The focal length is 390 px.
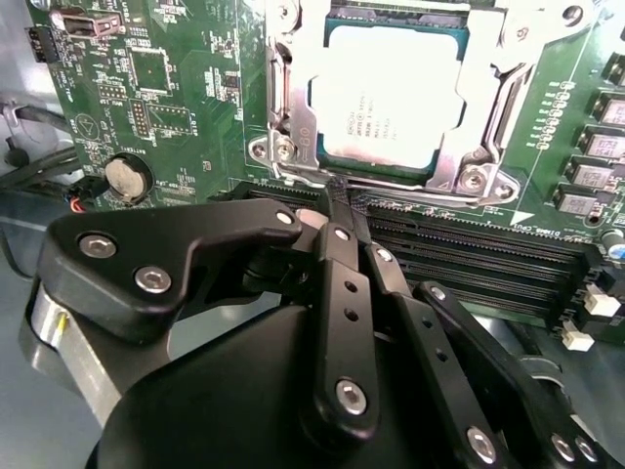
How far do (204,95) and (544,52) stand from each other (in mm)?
116

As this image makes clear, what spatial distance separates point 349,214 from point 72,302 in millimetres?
88

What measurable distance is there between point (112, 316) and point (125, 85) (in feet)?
0.413

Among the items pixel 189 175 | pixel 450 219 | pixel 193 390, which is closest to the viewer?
pixel 193 390

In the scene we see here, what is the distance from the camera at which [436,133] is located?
0.127 meters

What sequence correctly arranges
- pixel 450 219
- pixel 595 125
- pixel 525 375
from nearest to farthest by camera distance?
pixel 525 375 < pixel 595 125 < pixel 450 219

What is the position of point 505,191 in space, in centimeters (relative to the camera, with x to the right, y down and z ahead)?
(7.0, -1.5, 13.8)

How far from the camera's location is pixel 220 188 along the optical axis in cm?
17.4

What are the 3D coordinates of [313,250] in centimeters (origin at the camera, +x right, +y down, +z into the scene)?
(0.1, 0.5, 11.2)

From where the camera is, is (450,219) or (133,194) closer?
(450,219)

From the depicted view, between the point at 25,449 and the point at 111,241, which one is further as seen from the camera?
the point at 25,449

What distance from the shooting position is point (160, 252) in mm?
77

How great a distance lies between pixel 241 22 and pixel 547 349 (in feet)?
0.578

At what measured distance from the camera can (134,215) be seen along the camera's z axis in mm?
82

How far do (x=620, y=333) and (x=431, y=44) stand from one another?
0.471 ft

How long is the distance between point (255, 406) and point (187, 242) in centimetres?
3.7

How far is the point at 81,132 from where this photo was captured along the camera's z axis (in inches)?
7.01

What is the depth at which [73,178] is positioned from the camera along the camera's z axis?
0.217m

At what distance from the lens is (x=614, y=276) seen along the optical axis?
12.9 cm

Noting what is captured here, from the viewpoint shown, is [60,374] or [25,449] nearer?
[60,374]

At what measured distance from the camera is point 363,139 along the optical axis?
13.4 centimetres

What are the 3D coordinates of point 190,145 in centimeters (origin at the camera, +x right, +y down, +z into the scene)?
(-5.1, -3.7, 16.5)

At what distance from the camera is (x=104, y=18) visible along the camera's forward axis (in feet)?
0.457
